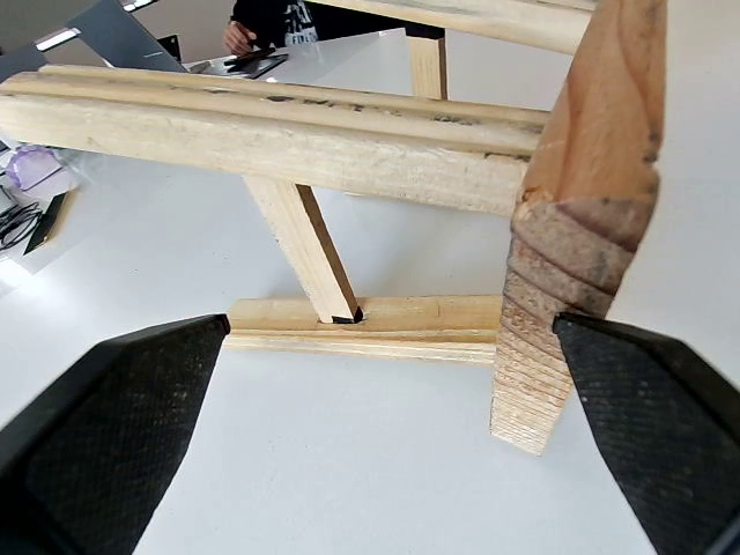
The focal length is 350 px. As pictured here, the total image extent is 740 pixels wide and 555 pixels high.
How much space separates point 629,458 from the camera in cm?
6.8

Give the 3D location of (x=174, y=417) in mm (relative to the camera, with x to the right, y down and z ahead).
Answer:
(-44, 25, 75)

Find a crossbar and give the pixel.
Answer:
[306,248]

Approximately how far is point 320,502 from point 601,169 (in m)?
0.18

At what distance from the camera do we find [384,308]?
22.4cm

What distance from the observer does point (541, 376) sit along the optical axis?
120 mm

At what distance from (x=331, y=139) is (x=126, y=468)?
0.09 meters

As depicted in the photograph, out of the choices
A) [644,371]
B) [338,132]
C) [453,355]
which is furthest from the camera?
[453,355]

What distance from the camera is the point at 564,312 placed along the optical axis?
0.296ft

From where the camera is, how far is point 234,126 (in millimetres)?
112

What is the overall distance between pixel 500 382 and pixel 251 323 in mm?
181

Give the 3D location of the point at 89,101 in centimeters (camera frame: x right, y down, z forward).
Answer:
(-10.2, -7.0, 12.2)

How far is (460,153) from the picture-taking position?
0.09m

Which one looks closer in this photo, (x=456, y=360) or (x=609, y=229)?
(x=609, y=229)

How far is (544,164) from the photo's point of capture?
0.08m

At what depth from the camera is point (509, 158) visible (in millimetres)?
88

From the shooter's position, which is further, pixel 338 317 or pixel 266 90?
pixel 338 317

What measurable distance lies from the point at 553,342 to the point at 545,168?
0.172ft
